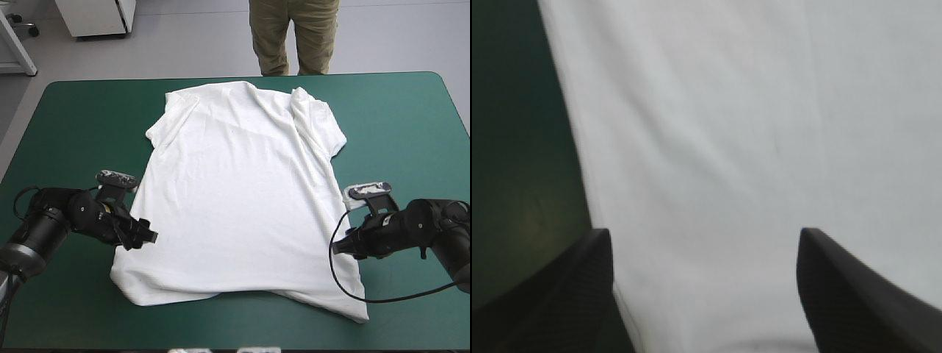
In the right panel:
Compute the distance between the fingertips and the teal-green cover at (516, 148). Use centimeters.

13.1 cm, roughly.

